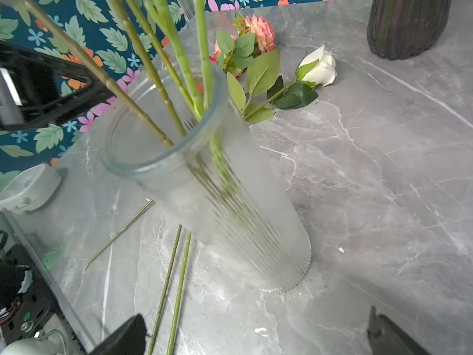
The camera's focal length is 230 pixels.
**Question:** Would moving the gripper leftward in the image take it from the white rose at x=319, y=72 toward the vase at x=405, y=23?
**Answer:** No.

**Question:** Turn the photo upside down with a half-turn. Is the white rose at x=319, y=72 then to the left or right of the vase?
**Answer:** Right.

